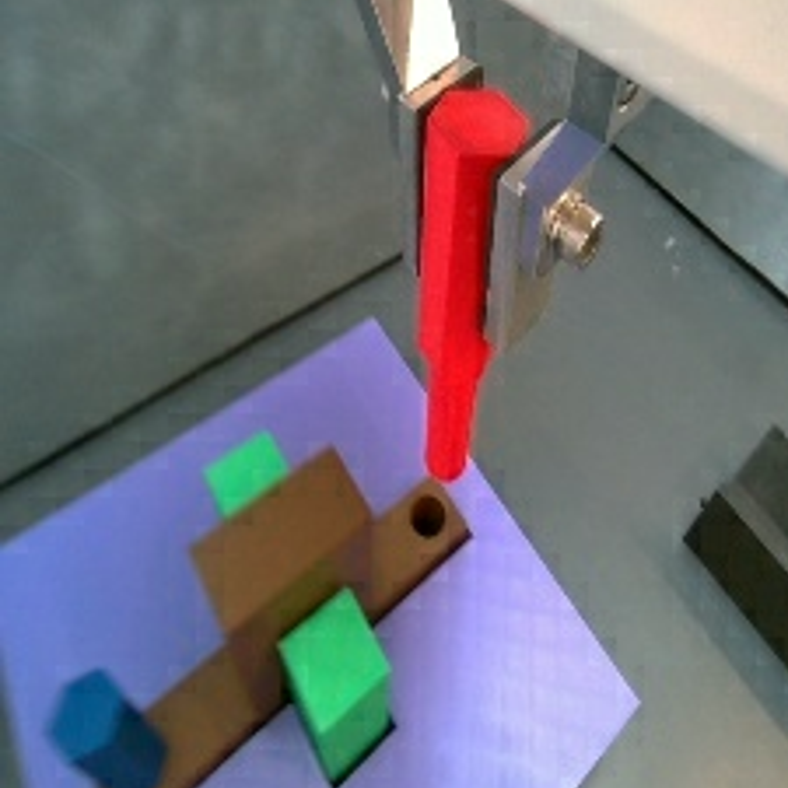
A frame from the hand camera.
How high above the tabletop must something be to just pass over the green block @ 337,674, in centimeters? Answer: 10.9 cm.
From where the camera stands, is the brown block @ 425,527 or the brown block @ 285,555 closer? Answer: The brown block @ 285,555.
